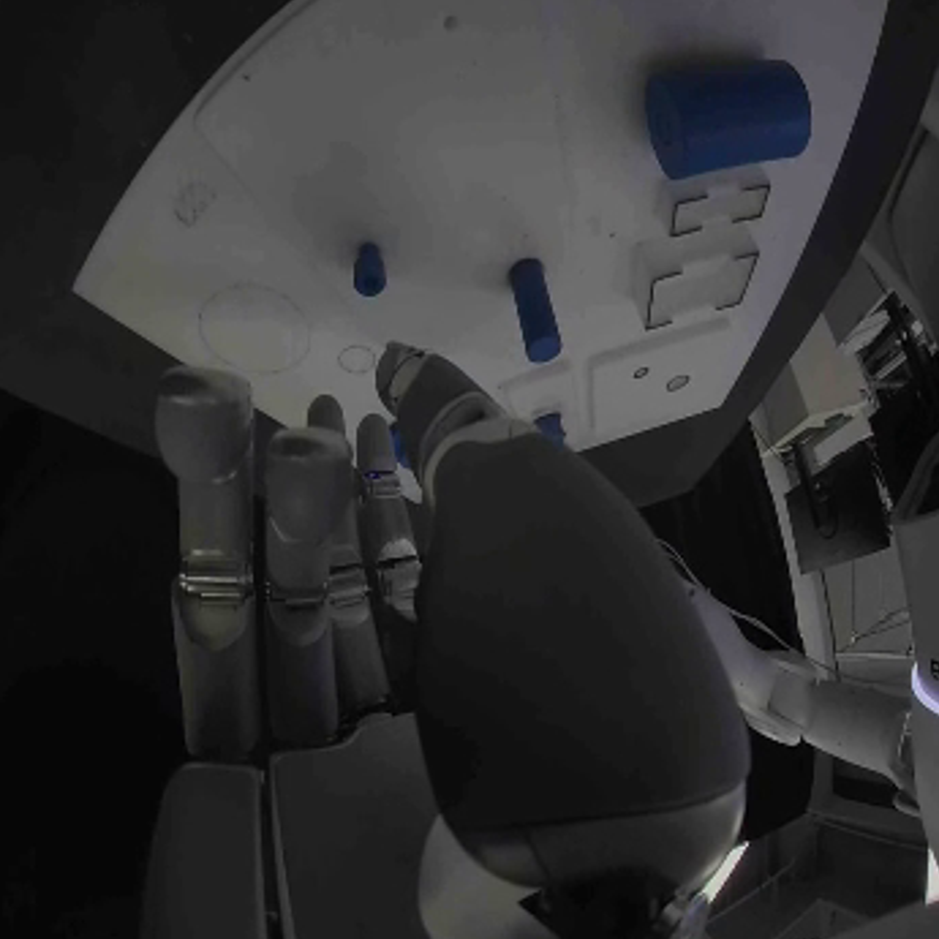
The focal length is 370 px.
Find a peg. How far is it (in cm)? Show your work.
Pixel: (532, 306)
Opposite edges: (522, 259), (547, 360)
Size in pixels = sqrt((547 - 522)^2 + (360 - 259)^2) = 104 px
Actual size ≈ 4.0 cm
Distance = focal length * actual size / size in pixels = 370 * 4.0 / 104 = 14.2 cm
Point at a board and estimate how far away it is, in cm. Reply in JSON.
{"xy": [442, 88], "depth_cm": 8.6}
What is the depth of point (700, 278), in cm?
15.7
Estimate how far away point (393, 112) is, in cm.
9.0
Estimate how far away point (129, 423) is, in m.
0.208
